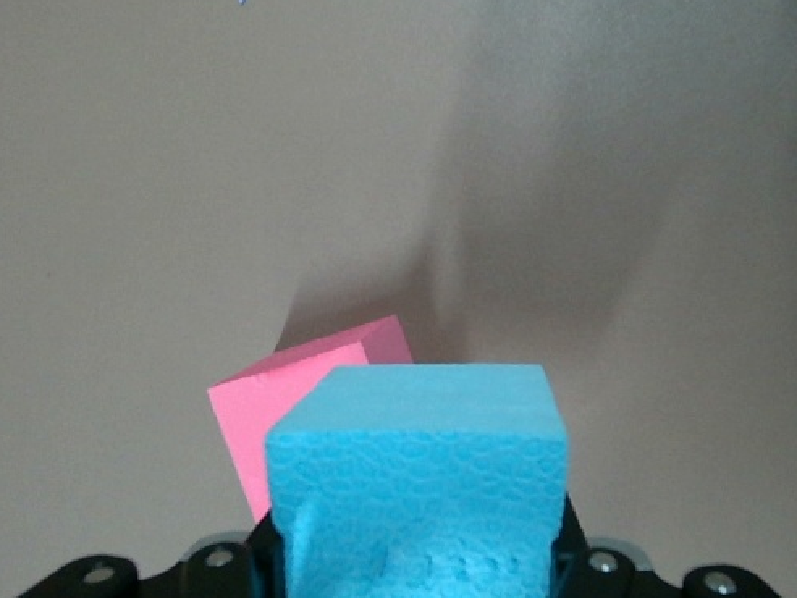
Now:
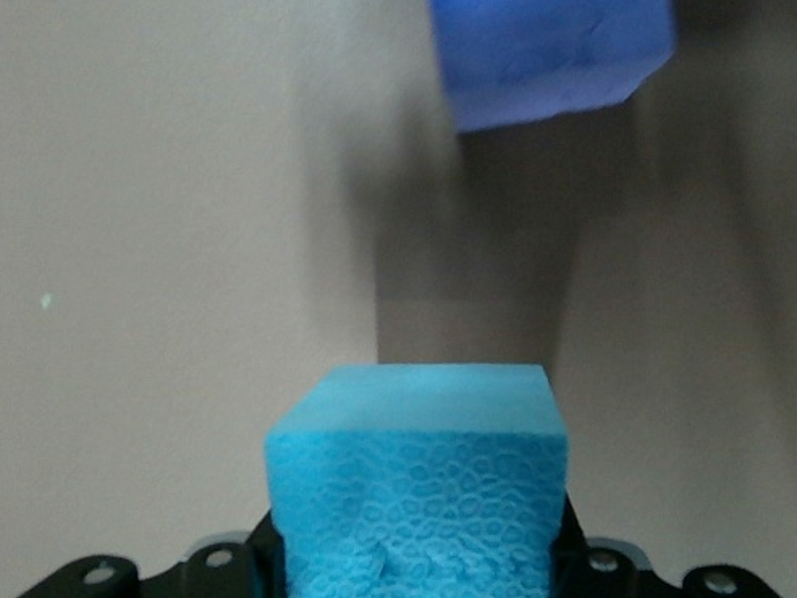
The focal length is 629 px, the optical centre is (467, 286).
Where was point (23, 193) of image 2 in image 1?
out of view
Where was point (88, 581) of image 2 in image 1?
on the gripper
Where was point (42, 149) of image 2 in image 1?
out of view
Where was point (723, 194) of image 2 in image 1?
out of view
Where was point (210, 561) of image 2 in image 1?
on the gripper
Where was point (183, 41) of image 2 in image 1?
out of view
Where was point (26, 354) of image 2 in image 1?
out of view
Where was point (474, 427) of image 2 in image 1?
moved
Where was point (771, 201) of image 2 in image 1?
out of view
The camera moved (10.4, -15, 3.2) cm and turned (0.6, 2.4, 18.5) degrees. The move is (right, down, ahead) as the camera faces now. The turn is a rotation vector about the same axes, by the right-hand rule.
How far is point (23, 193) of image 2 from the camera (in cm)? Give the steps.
In image 1: out of view, so can't triangulate
Estimated depth ≈ 21.7 cm
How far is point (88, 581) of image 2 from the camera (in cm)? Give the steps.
In image 1: it moves with the camera, so can't triangulate
Estimated depth ≈ 10.4 cm
